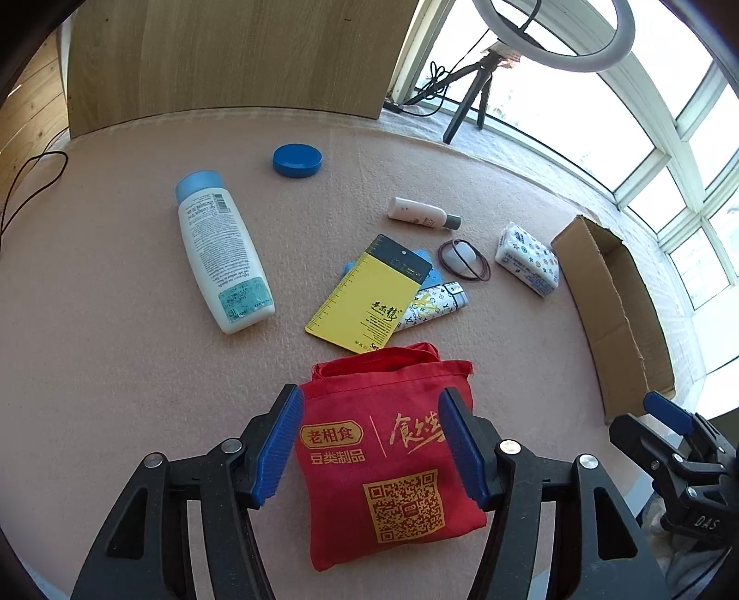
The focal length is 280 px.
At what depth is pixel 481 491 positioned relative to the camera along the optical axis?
63mm

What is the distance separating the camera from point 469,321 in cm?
22.6

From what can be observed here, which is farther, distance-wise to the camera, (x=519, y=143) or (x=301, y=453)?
(x=519, y=143)

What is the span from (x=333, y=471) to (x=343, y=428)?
2.2 centimetres

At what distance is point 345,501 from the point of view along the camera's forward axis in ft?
0.36

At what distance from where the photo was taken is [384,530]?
0.10 meters

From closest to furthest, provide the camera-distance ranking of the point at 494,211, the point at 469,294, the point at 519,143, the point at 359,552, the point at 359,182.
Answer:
the point at 359,552, the point at 469,294, the point at 359,182, the point at 494,211, the point at 519,143

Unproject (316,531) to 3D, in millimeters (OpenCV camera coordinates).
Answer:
(-27, 104, 106)

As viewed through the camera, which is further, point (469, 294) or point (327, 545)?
point (469, 294)

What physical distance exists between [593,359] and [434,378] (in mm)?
257

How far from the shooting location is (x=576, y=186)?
56.4 cm

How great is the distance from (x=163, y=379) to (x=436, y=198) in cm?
30.4

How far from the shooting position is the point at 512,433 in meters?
0.19

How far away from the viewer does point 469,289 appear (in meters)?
0.24

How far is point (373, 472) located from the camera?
0.12 m

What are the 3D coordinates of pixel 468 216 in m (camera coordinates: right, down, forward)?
(0.109, -0.111, 0.294)

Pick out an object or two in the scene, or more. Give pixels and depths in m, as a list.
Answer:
- red bag (393, 457): 0.120 m

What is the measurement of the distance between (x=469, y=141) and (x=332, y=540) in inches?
22.14
